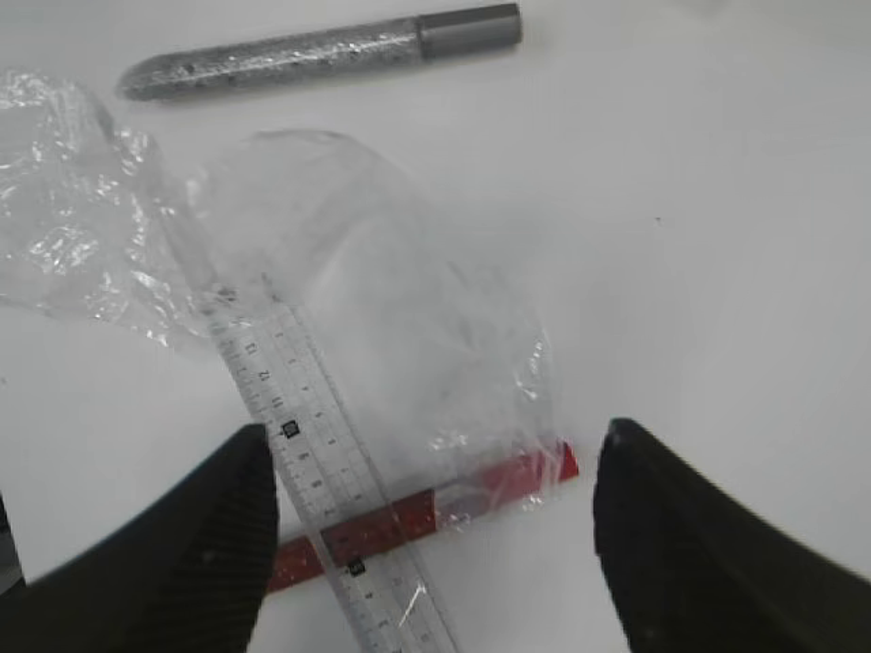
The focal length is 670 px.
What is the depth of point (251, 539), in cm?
10.2
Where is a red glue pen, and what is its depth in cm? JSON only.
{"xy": [512, 479], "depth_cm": 23.5}
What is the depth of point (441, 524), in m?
0.229
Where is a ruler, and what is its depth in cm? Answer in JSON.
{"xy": [293, 408], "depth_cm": 23.0}
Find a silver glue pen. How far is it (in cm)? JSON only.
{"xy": [312, 56], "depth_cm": 21.4}
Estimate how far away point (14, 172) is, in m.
0.229
